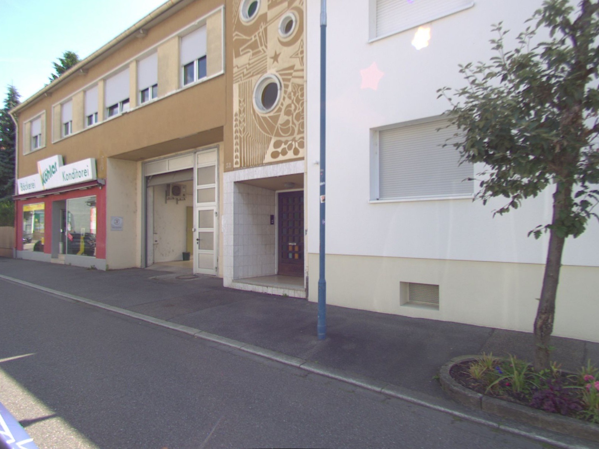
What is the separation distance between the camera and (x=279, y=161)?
8105 millimetres

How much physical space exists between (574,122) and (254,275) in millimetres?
7465

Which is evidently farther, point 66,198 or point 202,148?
point 66,198

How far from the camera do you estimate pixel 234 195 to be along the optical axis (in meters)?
8.95

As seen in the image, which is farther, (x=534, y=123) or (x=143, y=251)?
(x=143, y=251)

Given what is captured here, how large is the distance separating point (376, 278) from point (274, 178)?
334cm

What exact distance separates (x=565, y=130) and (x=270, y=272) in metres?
7.66

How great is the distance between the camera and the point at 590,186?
308cm

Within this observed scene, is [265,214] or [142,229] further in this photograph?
[142,229]

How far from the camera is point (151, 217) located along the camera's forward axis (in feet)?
45.9

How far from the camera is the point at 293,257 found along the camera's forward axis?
9.70 metres

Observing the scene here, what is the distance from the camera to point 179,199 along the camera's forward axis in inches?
605

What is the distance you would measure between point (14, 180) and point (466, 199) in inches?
988

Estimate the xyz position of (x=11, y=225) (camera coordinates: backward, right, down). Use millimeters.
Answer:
(-19642, -15436, 62)

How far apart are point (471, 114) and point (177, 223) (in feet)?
44.3

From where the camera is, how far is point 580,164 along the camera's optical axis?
330 centimetres

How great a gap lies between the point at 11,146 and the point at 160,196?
613 inches

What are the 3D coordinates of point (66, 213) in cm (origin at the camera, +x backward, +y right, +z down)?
(-1531, -971, -45)

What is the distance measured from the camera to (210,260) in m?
11.2

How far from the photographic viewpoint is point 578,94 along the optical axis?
3.21 metres

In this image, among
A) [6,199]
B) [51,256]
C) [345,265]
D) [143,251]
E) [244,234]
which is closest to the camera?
[345,265]

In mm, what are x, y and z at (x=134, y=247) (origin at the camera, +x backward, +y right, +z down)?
(-13892, -6191, 829)

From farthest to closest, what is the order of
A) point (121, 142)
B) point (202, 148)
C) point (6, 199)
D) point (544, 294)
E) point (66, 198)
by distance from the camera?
point (6, 199) → point (66, 198) → point (121, 142) → point (202, 148) → point (544, 294)
